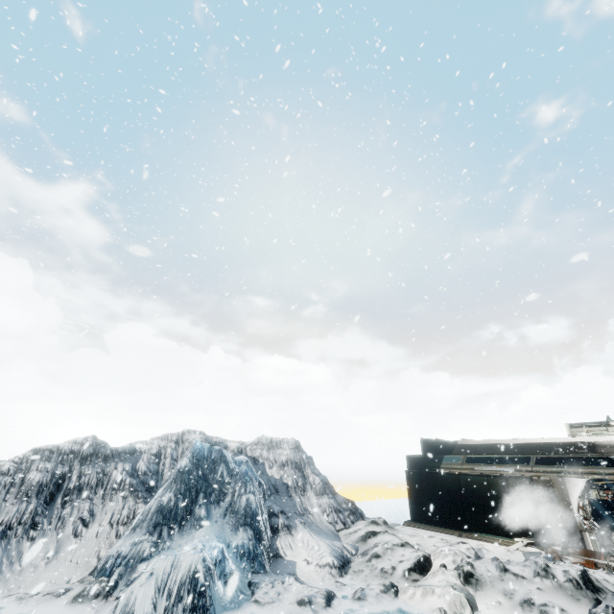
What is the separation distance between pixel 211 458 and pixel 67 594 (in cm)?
799

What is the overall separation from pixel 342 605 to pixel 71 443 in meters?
15.5

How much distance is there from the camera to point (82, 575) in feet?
39.0

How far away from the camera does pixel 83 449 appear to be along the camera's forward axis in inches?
651

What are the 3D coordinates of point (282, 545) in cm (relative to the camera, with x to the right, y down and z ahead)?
(-115, 1118, 1440)

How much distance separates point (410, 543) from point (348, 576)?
12.1ft

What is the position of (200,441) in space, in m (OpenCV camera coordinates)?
(-6.46, 8.14, 18.53)

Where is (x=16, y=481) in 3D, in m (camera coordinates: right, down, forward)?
(-13.26, 7.96, 14.03)

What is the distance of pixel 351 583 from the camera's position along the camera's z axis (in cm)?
1228

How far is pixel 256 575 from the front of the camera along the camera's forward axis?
1214cm

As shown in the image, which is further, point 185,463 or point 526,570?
point 185,463

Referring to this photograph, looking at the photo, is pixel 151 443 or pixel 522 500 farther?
pixel 151 443

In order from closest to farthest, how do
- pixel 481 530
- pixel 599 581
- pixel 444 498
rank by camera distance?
pixel 599 581, pixel 481 530, pixel 444 498

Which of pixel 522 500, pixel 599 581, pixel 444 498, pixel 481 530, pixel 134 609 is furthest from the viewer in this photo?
pixel 444 498

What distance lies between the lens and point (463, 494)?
661 inches

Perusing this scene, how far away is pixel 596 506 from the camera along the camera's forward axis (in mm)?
18547

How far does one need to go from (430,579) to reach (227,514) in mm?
9065

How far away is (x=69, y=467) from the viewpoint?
1551 cm

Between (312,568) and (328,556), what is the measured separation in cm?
82

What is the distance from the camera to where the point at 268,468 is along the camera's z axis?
788 inches

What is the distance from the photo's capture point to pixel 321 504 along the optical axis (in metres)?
18.5

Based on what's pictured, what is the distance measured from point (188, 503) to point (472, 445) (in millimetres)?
17061
